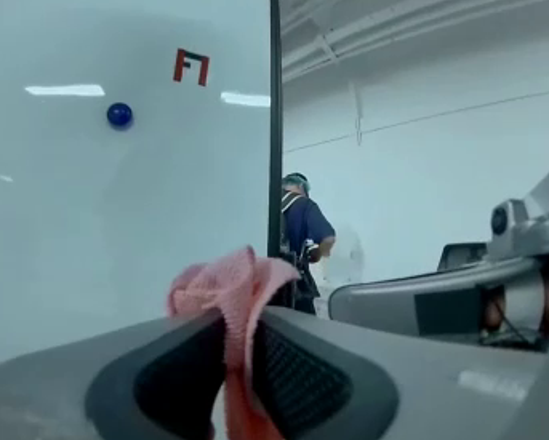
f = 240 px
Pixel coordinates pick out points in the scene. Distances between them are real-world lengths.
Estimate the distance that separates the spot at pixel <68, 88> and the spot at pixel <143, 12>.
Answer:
16.2 cm.
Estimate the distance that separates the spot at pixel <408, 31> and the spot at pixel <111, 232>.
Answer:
232.9 cm.
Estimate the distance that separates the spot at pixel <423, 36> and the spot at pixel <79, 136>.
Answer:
276.2 cm.
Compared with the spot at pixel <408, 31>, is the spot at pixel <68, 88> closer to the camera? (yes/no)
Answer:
Yes.
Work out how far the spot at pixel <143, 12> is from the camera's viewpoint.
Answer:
23.0 cm.
